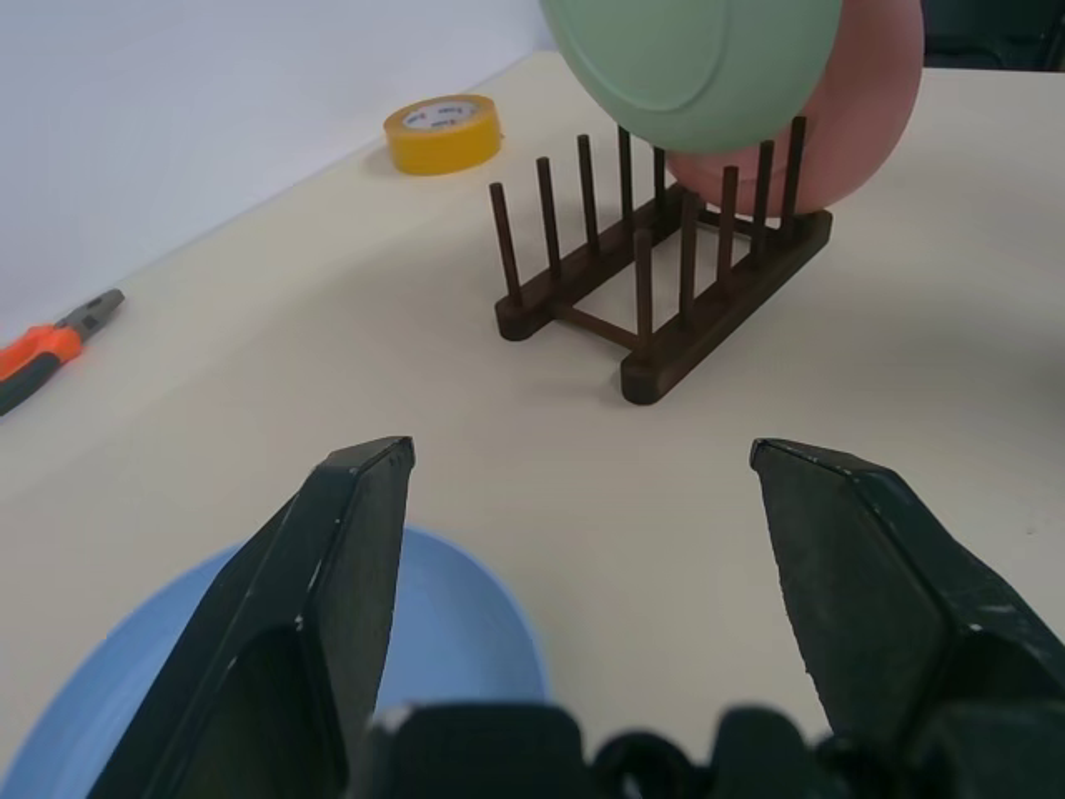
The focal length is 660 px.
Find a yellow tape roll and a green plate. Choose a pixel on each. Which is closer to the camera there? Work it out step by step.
Yellow tape roll: at (445, 133), depth ≈ 57.3 cm
Green plate: at (696, 75), depth ≈ 30.2 cm
Depths: 30.2 < 57.3
Answer: green plate
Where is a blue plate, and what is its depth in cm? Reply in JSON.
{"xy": [463, 641], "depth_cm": 24.3}
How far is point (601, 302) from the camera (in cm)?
40.6
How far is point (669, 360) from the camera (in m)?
0.335
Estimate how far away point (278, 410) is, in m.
0.376
